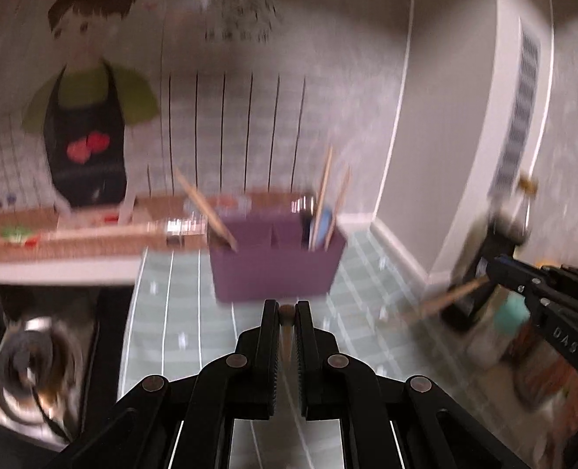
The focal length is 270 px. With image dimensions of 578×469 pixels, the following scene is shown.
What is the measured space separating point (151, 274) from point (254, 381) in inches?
15.45

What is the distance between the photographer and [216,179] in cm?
42.3

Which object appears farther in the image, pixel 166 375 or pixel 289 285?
pixel 289 285

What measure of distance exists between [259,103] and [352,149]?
184mm

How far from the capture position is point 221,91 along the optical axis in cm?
34.8

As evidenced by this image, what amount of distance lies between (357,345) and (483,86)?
1.288 feet

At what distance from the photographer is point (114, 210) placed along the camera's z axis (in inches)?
15.63

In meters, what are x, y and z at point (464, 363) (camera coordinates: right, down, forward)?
(0.254, 0.185, 0.296)

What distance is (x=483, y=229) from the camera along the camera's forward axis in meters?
0.366

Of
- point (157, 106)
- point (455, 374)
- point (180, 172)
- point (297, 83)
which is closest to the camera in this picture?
point (455, 374)

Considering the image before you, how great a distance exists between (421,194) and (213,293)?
1.215 ft

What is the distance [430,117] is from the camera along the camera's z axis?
0.355 m

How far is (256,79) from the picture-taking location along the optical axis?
0.350 m

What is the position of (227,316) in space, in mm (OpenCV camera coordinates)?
(-88, 117, 365)

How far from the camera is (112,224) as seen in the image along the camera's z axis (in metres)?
0.410

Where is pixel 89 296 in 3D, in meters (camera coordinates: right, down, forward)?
(-0.321, 0.100, 0.340)

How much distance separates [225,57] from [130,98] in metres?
0.153

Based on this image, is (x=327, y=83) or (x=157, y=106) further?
(x=327, y=83)

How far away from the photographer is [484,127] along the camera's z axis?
0.260 metres

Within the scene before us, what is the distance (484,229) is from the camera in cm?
36.5

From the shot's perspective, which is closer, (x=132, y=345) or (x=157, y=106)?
(x=132, y=345)

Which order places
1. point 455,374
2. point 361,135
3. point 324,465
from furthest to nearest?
point 361,135
point 455,374
point 324,465

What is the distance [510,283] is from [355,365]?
164mm
